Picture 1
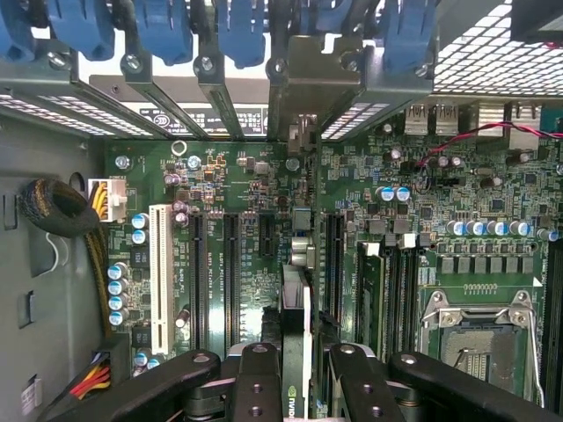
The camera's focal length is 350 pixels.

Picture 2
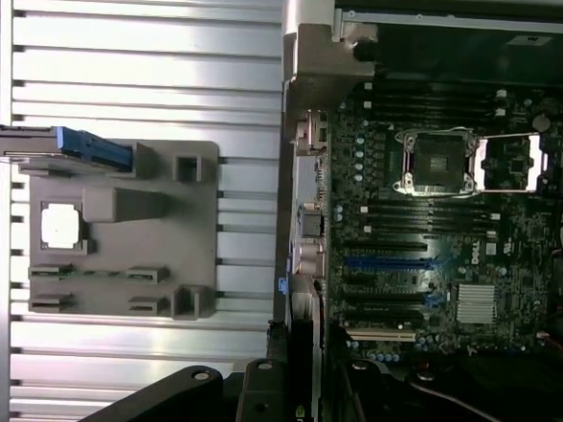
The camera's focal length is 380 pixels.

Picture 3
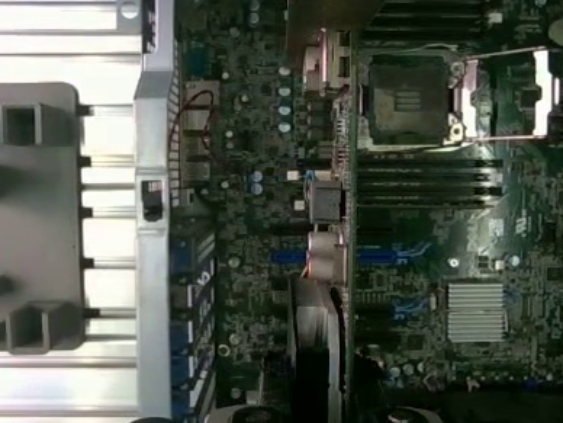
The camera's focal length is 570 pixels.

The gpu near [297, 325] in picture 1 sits 13 cm from the camera.
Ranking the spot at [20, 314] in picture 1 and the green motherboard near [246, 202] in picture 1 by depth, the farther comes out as the green motherboard near [246, 202] in picture 1.
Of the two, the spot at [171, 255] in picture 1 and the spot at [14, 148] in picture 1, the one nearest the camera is the spot at [14, 148] in picture 1.
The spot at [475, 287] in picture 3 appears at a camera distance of 43 cm.
